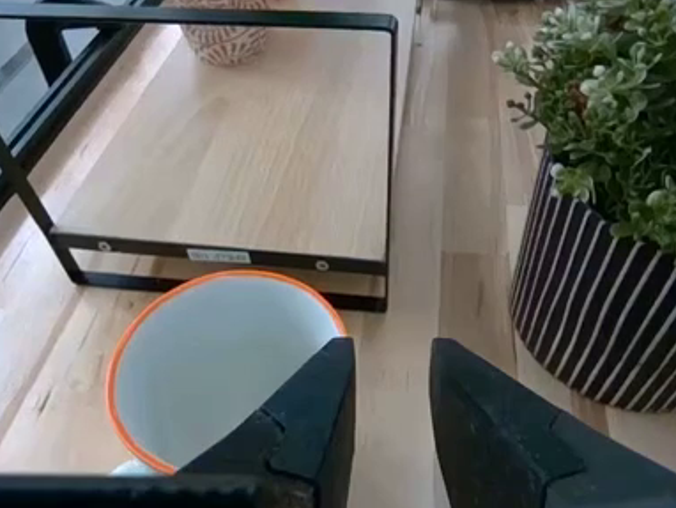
> does the gripper need to shift left to line up with the orange-rimmed mug seen at 215,346
yes
> How far does the TCP still need to travel forward to reach the level of the orange-rimmed mug seen at 215,346? Tell me briefly.
About 12.0 centimetres.
> Sideways adjustment for the black frame bar seen at 69,15? Tell me briefly.
About 12.5 centimetres to the left, I think.
